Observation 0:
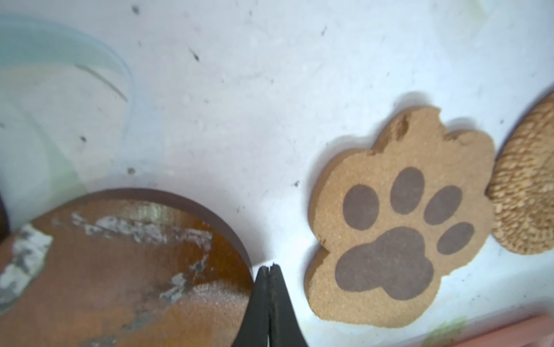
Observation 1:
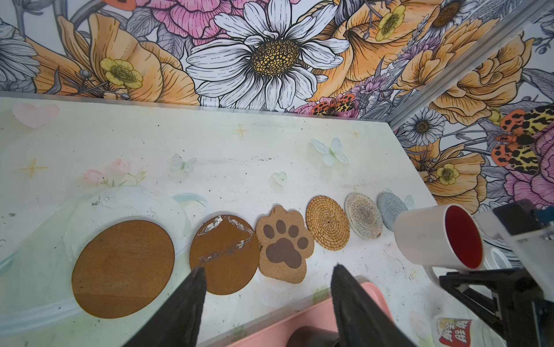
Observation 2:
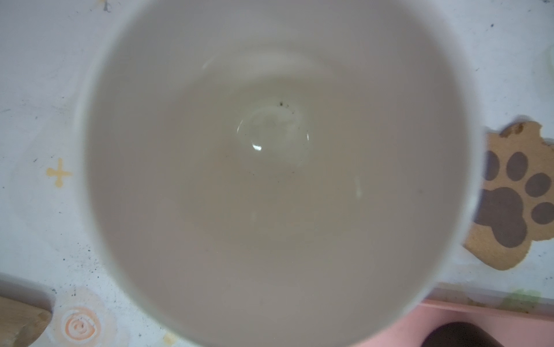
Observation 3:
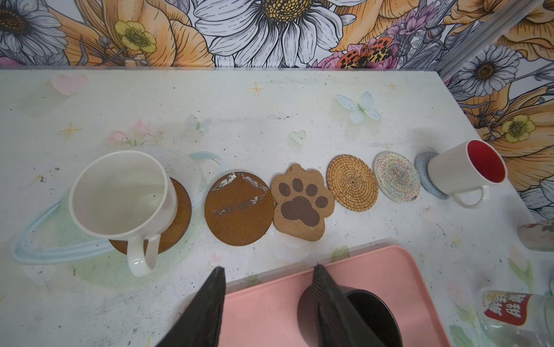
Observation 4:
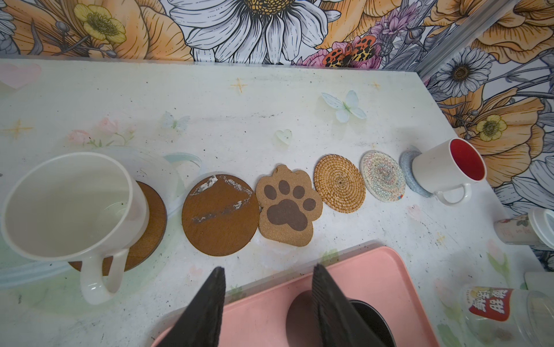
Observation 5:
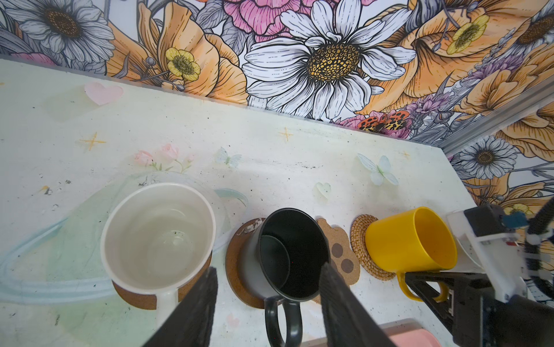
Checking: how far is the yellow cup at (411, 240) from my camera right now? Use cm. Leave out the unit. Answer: 26.5
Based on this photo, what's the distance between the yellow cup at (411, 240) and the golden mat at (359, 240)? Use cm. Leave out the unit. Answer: 10.0
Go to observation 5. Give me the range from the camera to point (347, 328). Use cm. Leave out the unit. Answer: 6.6
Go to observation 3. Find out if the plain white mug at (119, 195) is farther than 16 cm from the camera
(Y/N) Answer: Y
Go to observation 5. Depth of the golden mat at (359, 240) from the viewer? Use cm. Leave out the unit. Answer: 35.5
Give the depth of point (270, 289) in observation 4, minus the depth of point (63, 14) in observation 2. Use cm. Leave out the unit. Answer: 9.2
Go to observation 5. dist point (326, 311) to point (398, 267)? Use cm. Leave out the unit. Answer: 28.8
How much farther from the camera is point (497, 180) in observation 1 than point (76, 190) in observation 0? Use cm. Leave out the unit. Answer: 45.2
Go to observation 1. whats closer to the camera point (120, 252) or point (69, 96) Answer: point (120, 252)
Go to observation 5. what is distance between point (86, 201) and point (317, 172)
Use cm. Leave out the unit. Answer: 36.9
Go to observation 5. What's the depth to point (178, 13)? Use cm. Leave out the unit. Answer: 29.9
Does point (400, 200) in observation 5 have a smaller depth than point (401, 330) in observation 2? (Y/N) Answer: N
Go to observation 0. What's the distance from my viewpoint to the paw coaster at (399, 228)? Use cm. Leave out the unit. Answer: 10.5
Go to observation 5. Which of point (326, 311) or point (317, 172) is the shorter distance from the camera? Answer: point (326, 311)
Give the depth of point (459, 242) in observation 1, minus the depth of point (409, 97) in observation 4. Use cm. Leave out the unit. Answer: -25.6
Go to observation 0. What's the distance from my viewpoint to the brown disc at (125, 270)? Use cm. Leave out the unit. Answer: 7.9
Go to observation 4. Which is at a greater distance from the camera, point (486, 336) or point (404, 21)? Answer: point (404, 21)
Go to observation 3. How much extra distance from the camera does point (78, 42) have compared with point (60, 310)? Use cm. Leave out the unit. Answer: 11.9
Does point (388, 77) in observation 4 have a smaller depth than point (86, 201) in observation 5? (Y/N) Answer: N
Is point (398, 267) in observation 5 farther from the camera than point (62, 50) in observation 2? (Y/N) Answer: Y
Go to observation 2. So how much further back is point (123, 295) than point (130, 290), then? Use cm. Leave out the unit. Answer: 11.5
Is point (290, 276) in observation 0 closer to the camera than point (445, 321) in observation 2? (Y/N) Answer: Y
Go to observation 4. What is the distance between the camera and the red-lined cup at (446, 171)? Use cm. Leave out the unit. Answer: 35.5
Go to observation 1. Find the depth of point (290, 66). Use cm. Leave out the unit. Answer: 43.6
